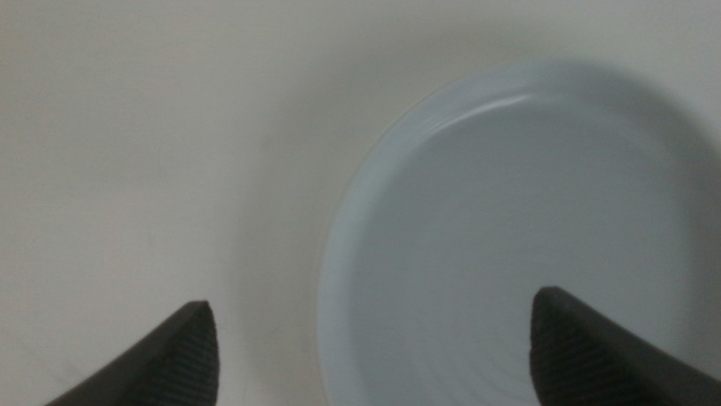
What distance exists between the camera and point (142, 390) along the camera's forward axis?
0.272ft

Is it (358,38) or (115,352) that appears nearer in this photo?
(115,352)

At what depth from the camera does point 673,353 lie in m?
0.220

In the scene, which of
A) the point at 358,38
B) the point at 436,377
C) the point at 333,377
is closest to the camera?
the point at 333,377

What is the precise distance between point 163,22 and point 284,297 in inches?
4.68

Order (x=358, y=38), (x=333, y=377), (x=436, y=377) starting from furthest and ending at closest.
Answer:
1. (x=358, y=38)
2. (x=436, y=377)
3. (x=333, y=377)

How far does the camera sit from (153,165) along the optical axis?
0.651 ft

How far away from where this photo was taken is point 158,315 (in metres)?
0.189

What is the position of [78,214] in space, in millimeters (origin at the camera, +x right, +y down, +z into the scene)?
(-103, 4, 191)

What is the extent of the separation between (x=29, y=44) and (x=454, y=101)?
16.5cm

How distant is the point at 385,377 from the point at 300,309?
0.136 ft

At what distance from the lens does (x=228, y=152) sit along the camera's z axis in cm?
20.4

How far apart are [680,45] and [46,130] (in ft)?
0.945

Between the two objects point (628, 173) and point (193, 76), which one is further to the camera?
point (628, 173)

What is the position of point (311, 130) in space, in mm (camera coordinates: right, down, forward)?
(-20, -29, 212)

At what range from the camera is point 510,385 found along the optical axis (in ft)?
0.676

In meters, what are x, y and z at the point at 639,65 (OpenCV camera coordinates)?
(0.136, -0.067, 0.254)

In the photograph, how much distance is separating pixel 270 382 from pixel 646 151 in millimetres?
189

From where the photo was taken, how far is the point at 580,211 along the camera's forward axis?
22.7 cm

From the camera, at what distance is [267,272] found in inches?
7.90

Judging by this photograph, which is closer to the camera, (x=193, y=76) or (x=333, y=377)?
(x=333, y=377)

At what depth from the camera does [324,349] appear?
0.179 meters

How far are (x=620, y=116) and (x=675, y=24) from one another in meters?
0.073
